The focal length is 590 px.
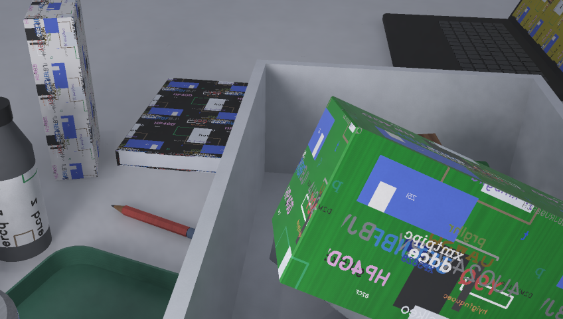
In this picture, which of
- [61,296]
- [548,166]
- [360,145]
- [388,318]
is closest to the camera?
[360,145]

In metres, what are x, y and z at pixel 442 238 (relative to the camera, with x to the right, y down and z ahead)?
(0.065, 0.032, 0.241)

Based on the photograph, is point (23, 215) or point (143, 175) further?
point (143, 175)

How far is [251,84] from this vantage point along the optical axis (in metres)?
0.505

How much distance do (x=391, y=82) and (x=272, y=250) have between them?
0.230m

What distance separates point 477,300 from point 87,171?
441 millimetres

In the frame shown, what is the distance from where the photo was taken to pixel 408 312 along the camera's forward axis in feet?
0.817

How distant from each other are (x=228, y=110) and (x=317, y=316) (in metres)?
0.325

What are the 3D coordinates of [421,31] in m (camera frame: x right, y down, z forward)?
(0.234, -0.214, 0.994)

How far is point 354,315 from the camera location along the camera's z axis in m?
0.339

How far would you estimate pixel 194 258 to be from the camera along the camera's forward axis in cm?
30.6

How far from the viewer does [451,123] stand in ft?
1.843

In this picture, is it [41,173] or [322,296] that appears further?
[41,173]

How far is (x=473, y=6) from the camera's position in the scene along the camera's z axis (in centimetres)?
117.8

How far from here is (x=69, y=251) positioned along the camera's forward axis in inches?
18.47

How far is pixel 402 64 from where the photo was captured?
33.85 inches

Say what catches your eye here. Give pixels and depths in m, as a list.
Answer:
- pencil (156, 220): 0.523 m
- laptop (483, 42): 0.954 m
- book (184, 126): 0.657 m
- box (64, 86): 0.544 m
